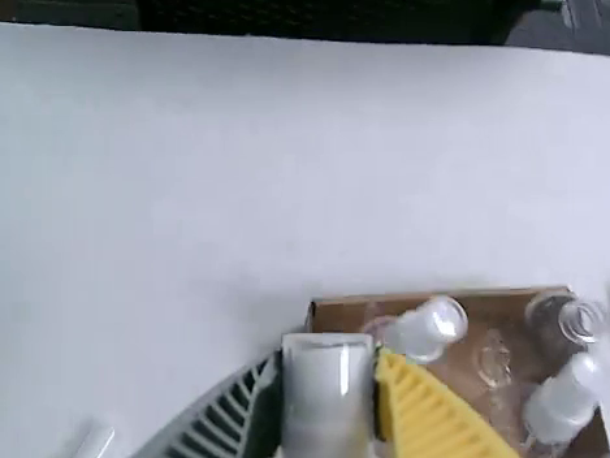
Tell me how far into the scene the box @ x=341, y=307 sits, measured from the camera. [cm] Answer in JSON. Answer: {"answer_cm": 33.1}
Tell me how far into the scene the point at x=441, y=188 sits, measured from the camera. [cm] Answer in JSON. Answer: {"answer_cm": 43.2}
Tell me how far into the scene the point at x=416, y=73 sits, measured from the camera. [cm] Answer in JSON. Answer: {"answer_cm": 47.4}
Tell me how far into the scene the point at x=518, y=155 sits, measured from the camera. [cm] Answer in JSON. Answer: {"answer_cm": 45.0}
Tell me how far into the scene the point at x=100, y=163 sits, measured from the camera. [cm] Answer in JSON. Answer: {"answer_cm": 41.0}
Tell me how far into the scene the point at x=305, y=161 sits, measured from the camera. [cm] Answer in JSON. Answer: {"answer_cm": 42.9}
